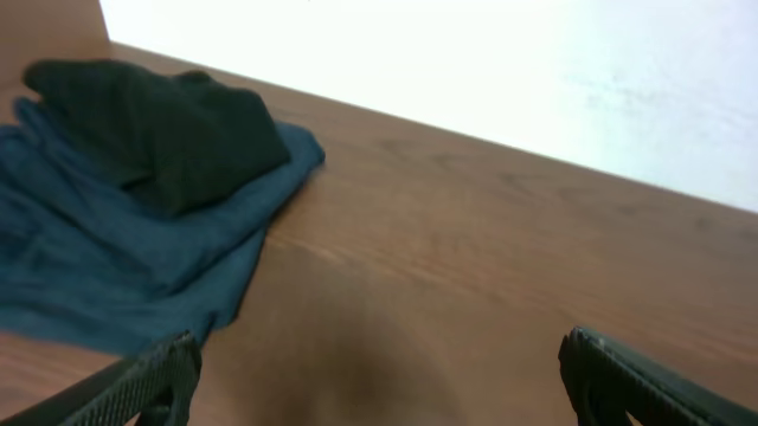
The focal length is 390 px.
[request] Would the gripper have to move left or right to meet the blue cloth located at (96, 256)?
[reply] left
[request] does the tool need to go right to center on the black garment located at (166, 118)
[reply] no
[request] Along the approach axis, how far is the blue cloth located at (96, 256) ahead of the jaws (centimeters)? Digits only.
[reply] 19.7
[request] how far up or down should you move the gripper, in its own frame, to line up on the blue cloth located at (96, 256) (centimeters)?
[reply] 9.9 down
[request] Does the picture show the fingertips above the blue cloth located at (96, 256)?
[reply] no
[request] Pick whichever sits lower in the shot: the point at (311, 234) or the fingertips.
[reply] the fingertips
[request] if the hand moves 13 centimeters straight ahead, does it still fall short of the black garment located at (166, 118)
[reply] yes
